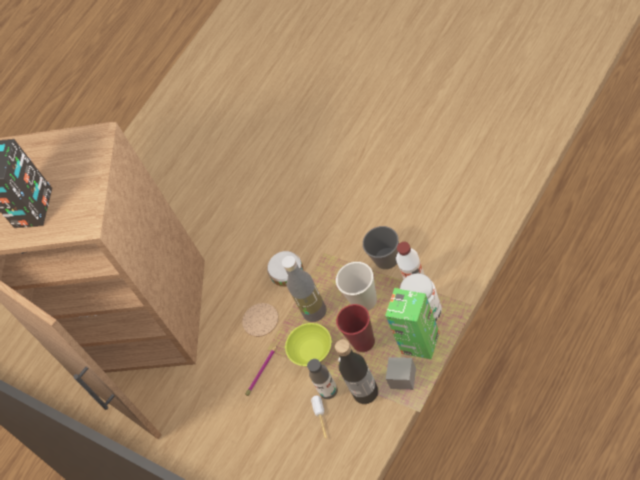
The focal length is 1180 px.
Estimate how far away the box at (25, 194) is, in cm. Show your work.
Real span ~ 15.2 cm
Opposite edges: (25, 227), (26, 154)
Span in pixels = sqrt((26 - 25)**2 + (227 - 154)**2) = 73 px
Depth = focal length * real span / span in pixels = 1180 * 15.2 / 73 = 245.7 cm
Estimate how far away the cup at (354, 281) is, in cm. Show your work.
Real span ~ 9.5 cm
Opposite edges: (352, 263), (358, 303)
Span in pixels = sqrt((358 - 352)**2 + (303 - 263)**2) = 40 px
Depth = focal length * real span / span in pixels = 1180 * 9.5 / 40 = 280.2 cm
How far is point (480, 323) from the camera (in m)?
3.657
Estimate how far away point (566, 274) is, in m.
3.673
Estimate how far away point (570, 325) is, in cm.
357.9
